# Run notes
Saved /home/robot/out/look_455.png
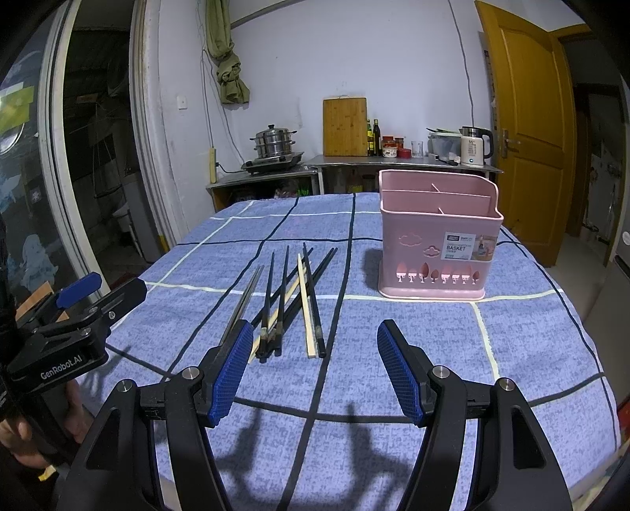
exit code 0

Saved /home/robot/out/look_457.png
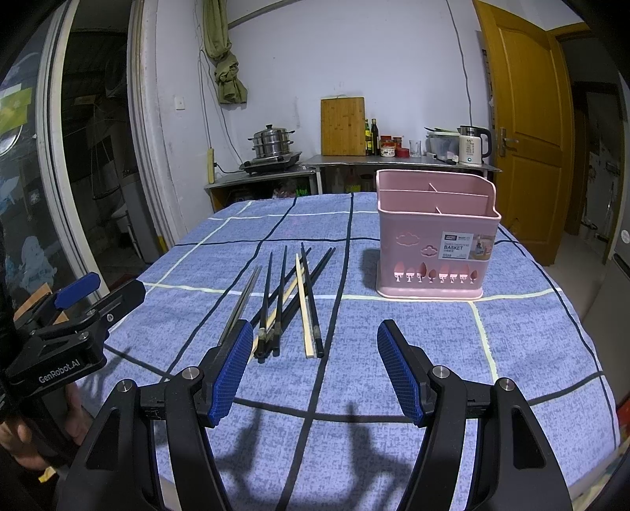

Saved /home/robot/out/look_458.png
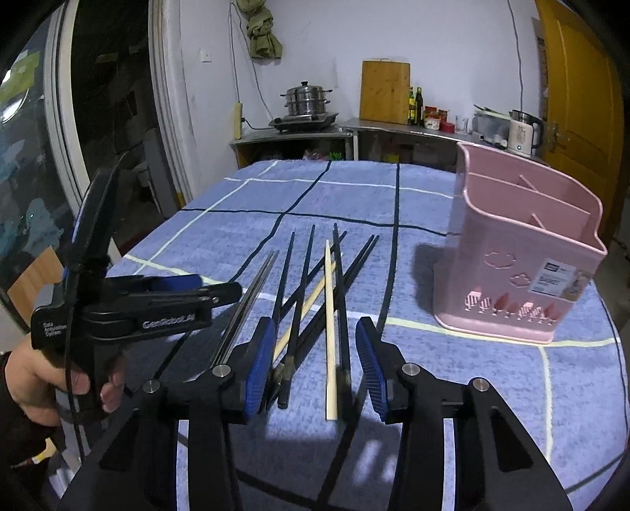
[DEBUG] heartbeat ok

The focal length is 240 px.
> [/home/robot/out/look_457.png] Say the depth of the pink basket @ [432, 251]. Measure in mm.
Looking through the camera, the pink basket @ [432, 251] is about 247 millimeters away.
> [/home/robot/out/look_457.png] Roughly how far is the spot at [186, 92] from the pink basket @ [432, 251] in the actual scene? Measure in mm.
A string stretched from the spot at [186, 92] to the pink basket @ [432, 251] would measure 1642 millimeters.
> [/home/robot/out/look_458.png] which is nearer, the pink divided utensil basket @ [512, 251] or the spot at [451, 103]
Looking at the pink divided utensil basket @ [512, 251] and the spot at [451, 103], the camera sits closer to the pink divided utensil basket @ [512, 251].
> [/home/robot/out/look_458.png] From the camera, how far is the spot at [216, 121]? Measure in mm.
The spot at [216, 121] lies at roughly 1124 millimeters from the camera.
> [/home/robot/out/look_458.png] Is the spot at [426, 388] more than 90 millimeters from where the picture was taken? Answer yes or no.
No.
